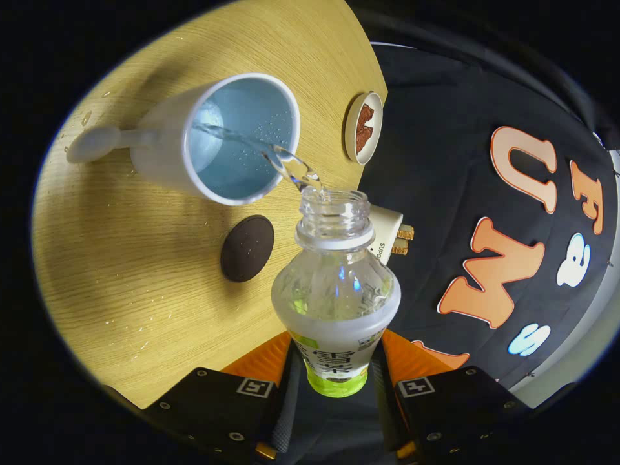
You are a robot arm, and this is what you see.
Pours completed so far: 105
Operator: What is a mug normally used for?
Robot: It is normally used for drinking beverages.
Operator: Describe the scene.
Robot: A gripper with black and orange fingers holds a clear plastic bottle and pours water into a pale mug on a wooden table. A dark round disc and a small dish with reddish-brown pieces are also on the table. Behind it is a black backdrop with large orange and pale blue letters.
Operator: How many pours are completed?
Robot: 105 pours
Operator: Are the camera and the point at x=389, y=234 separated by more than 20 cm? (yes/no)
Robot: Yes
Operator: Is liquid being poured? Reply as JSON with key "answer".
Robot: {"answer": "yes"}
